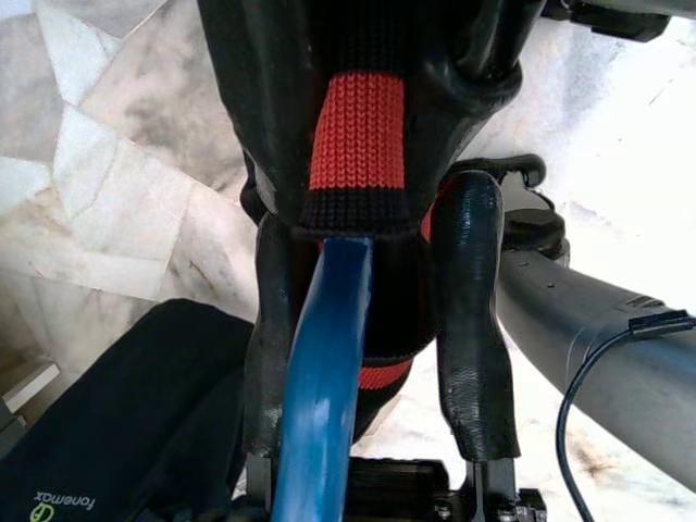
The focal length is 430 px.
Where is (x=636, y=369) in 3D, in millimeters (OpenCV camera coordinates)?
(156, 55, 235)

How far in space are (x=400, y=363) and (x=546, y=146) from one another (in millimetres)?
731

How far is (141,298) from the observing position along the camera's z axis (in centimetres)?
102.6

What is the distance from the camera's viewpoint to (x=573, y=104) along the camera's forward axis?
2.284 feet

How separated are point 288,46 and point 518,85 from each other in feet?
0.136

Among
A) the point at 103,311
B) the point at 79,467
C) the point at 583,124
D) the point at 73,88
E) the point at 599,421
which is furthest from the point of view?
the point at 103,311

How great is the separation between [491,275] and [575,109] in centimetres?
72.5

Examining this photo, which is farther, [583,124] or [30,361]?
[30,361]

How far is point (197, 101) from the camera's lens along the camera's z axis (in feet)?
2.653

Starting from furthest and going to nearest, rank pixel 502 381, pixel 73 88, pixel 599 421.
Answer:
pixel 73 88 > pixel 599 421 > pixel 502 381

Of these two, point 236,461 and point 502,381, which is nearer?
point 502,381

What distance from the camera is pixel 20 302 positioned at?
1.092 meters

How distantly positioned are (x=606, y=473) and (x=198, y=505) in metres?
0.948

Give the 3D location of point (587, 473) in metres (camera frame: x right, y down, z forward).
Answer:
(0.578, 0.499, 1.051)

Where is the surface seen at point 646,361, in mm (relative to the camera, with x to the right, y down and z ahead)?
(159, 50, 232)

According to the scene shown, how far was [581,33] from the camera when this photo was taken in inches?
25.73

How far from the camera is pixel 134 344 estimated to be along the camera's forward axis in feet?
2.547

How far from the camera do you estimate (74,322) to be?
109.2 cm

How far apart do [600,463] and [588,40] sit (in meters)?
0.920

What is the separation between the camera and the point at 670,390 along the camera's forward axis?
8.53 inches

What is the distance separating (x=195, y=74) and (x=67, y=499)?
0.695 meters

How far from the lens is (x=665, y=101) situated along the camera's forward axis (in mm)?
672

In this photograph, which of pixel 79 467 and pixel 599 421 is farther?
pixel 79 467
